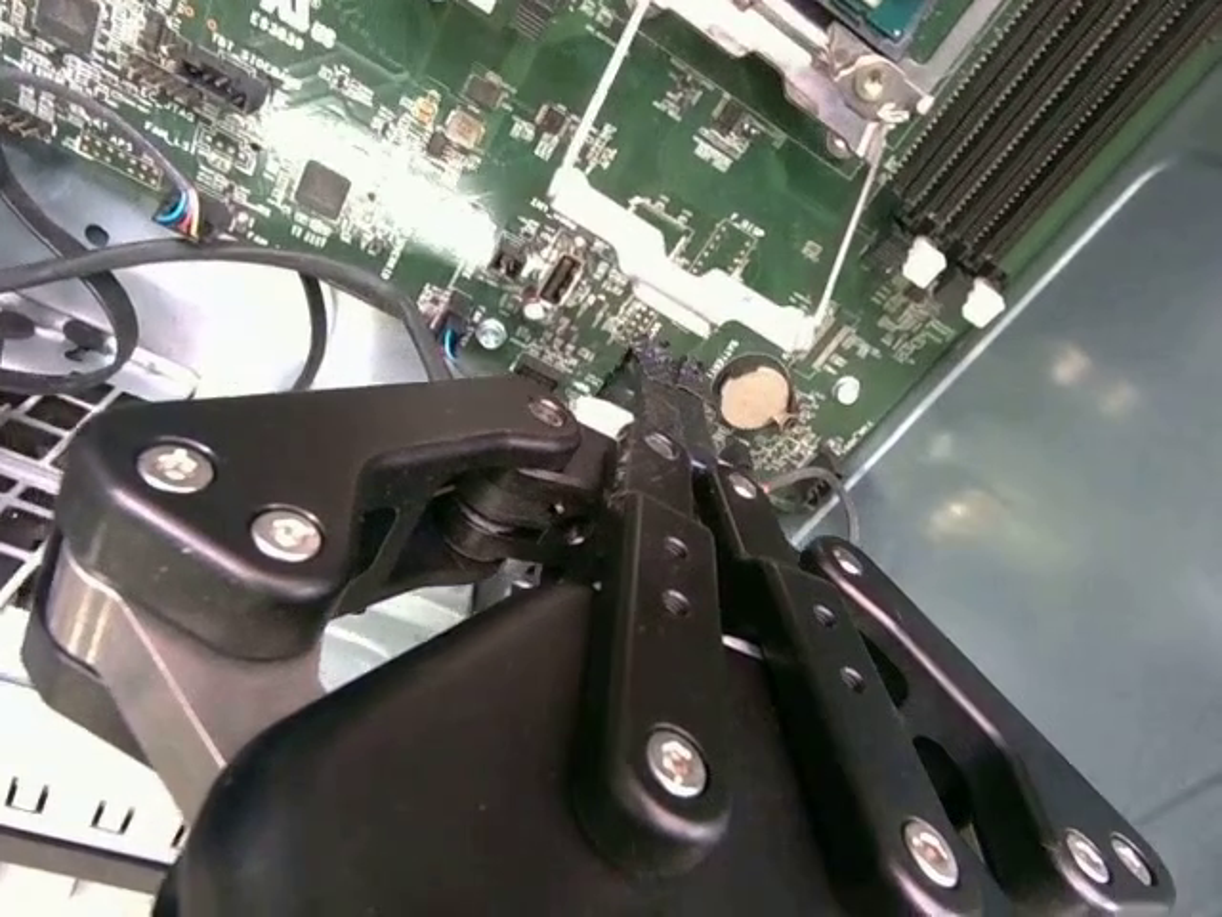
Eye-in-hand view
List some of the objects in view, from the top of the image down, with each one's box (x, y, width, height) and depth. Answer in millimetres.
green circuit board: [0, 0, 968, 472]; 174 mm
black memory slot: [894, 0, 187, 203]; 172 mm
black memory slot: [981, 0, 241, 264]; 165 mm
black memory slot: [922, 0, 235, 227]; 167 mm
black memory slot: [955, 0, 236, 248]; 172 mm
black cable: [0, 67, 193, 128]; 166 mm
black cable: [0, 149, 139, 246]; 178 mm
black cable: [0, 241, 453, 139]; 182 mm
black cable: [290, 275, 40, 117]; 203 mm

